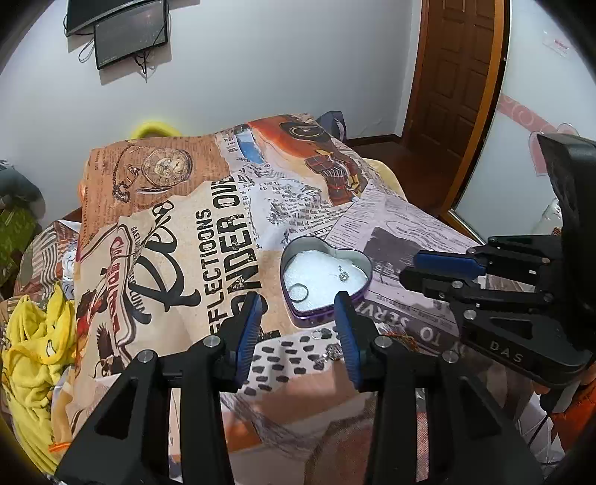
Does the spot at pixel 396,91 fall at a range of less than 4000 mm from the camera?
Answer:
yes
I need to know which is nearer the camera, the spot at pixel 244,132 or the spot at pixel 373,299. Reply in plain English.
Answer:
Checking the spot at pixel 244,132 against the spot at pixel 373,299, the one with less depth is the spot at pixel 373,299.
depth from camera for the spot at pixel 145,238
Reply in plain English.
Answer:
In this image, the depth of the spot at pixel 145,238 is roughly 346 mm.
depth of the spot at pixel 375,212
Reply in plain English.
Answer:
The spot at pixel 375,212 lies at roughly 343 mm from the camera.
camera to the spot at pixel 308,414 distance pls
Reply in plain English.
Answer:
By my estimate, the spot at pixel 308,414 is 153 mm from the camera.
